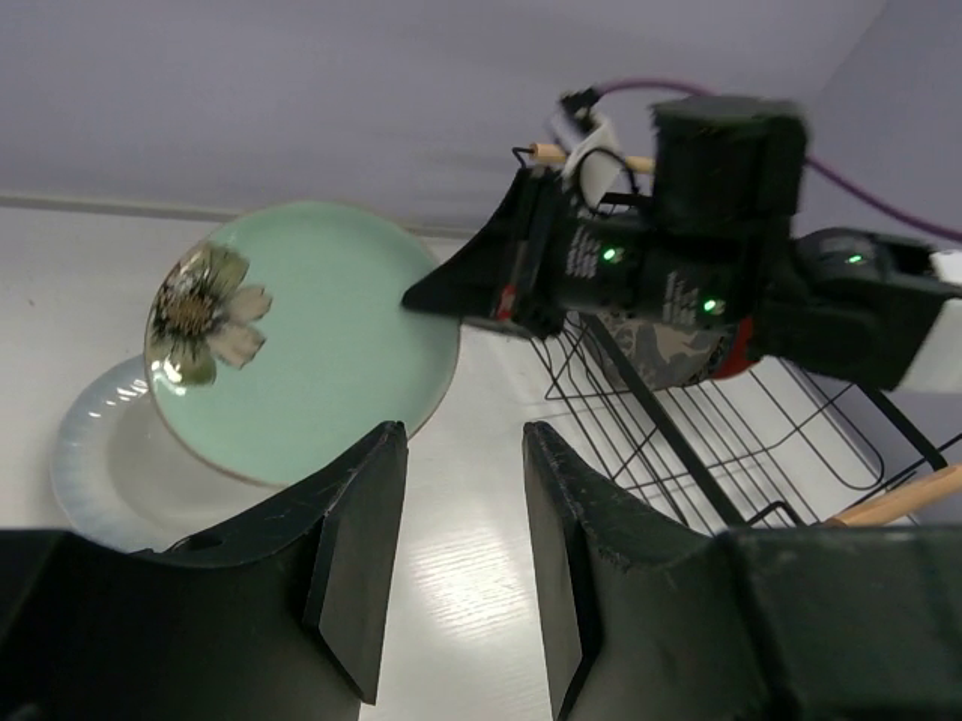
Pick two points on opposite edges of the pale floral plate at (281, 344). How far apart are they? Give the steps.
Physical span ≈ 16.4 cm
Opposite edges: (153, 399), (403, 291)
Apparent span = √((403 − 153)² + (399 − 291)²) = 272 px
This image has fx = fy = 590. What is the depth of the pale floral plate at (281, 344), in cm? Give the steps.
Distance = focal length × physical span / apparent span = 590 × 16.4 / 272 = 35.6 cm
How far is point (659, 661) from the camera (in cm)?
4.8
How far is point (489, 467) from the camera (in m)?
0.55
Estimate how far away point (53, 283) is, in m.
0.52
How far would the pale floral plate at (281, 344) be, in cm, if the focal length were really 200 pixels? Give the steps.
Distance = focal length × physical span / apparent span = 200 × 16.4 / 272 = 12.1 cm
